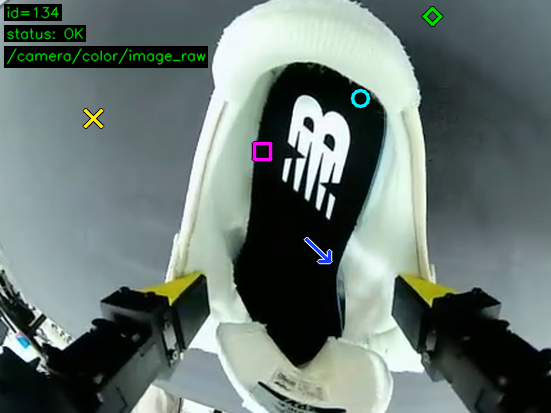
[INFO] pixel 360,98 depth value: 10.7 cm
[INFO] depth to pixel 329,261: 14.6 cm
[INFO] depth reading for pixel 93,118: 18.6 cm
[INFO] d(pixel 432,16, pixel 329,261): 16.1 cm
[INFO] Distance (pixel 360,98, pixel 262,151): 5.4 cm
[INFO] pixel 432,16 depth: 11.2 cm
